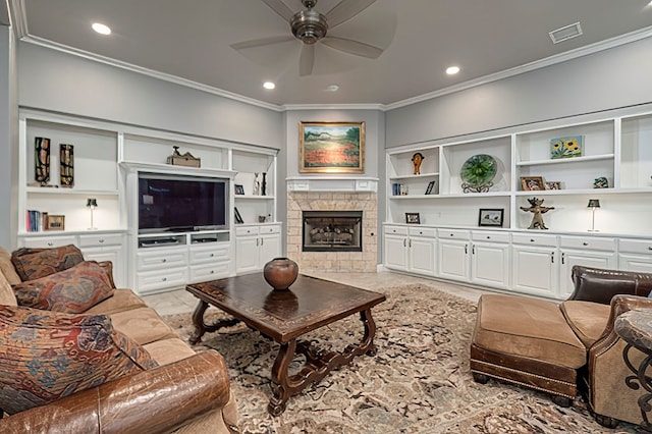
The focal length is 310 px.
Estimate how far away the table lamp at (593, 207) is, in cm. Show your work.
Edges: (593, 198), (593, 232)
True span ≈ 39.5 cm
Span in pixels = 232 - 198 = 34 px
Distance from the camera = focal length × true span / span in pixels = 310 × 39.5 / 34 = 360.1 cm
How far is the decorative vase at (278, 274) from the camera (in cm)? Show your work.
Edges: (263, 274), (298, 274)
True span ≈ 27.6 cm
Span in pixels = 298 - 263 = 35 px
Distance from the camera = focal length × true span / span in pixels = 310 × 27.6 / 35 = 244.5 cm
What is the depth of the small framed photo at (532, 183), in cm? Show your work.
Edges: (520, 183), (544, 183)
True span ≈ 32.6 cm
Span in pixels = 544 - 520 = 24 px
Distance from the camera = focal length × true span / span in pixels = 310 × 32.6 / 24 = 421.1 cm
